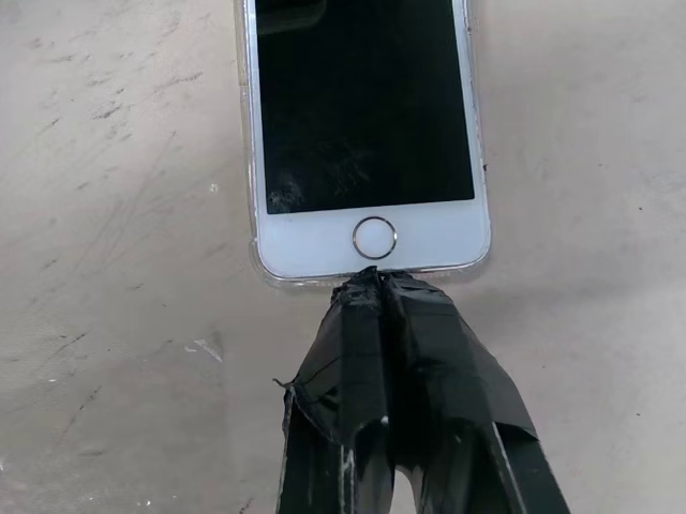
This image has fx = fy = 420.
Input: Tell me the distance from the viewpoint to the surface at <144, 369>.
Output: Its depth is about 10.9 centimeters.
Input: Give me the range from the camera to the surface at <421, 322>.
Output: Looks like 7.1 centimeters.
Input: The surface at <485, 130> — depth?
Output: Looks like 11.4 centimeters.
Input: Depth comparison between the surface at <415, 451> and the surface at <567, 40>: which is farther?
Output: The surface at <567, 40> lies farther out.
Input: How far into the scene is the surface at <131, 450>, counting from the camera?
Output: 10.9 centimeters from the camera.
